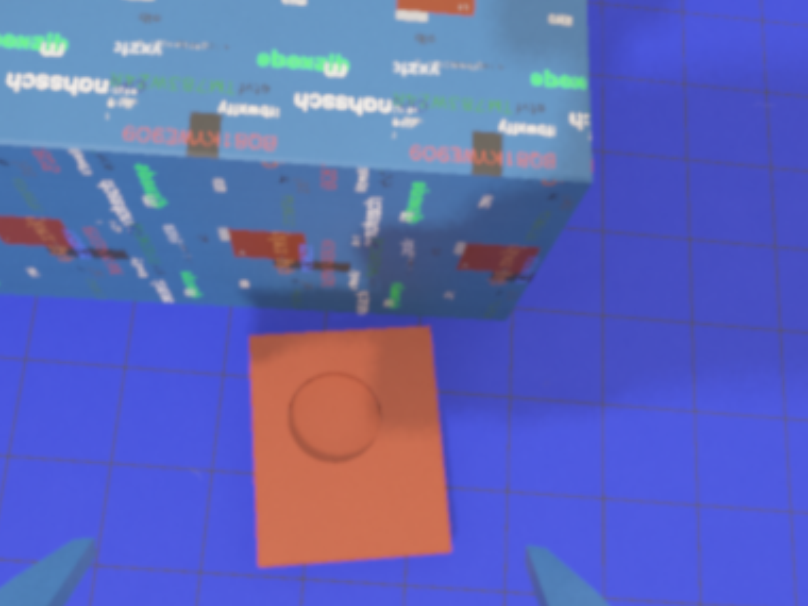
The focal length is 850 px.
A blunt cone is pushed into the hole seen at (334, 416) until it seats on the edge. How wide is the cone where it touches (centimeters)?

3 centimetres.

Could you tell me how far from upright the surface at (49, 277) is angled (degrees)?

0°.

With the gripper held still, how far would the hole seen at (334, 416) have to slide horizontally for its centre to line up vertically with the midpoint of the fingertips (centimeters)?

4 centimetres.

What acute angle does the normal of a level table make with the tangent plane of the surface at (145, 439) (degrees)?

90°.

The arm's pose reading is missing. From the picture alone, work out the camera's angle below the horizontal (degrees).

69°.

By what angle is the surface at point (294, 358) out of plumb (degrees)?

90°.

